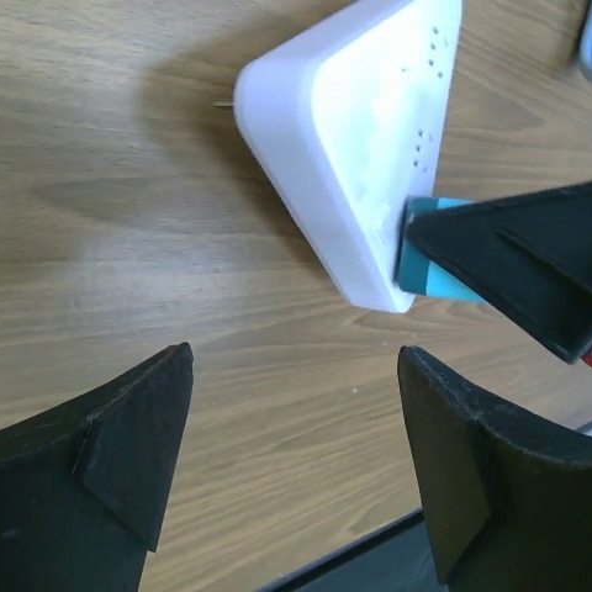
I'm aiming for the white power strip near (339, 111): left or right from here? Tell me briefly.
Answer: From what I can see, right.
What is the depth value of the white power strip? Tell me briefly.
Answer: Roughly 0.146 m from the viewpoint.
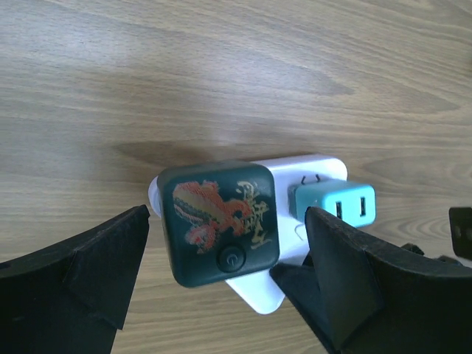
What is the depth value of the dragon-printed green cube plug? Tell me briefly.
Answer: Roughly 0.140 m from the viewpoint.
